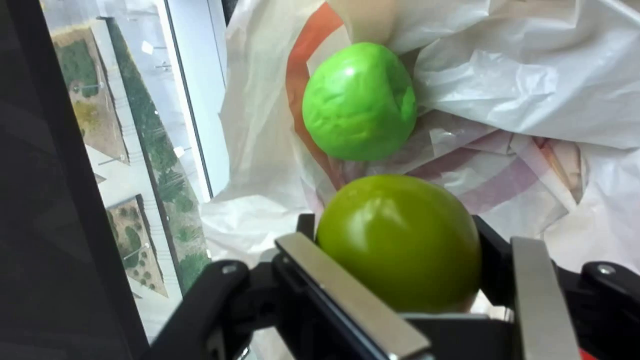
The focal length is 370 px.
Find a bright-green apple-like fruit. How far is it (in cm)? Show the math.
Pixel: (359, 103)
Edges: (309, 134), (410, 77)
Apparent size = sqrt((410 - 309)^2 + (134 - 77)^2) = 116 px
True size: about 7.2 cm
Distance = focal length * true size / apparent size = 370 * 7.2 / 116 = 23.0 cm
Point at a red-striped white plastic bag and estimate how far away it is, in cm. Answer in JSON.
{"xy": [505, 95], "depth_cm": 22.9}
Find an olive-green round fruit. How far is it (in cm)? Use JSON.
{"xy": [400, 235], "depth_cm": 12.4}
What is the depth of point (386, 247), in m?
0.12
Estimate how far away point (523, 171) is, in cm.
27.0
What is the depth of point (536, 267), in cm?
11.0
